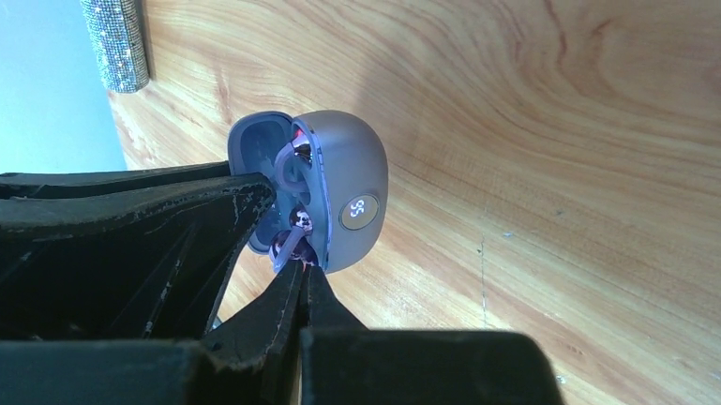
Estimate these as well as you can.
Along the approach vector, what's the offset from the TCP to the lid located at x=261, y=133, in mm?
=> Something like 33 millimetres.
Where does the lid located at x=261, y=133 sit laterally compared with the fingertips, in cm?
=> From here, 1.5 centimetres left.
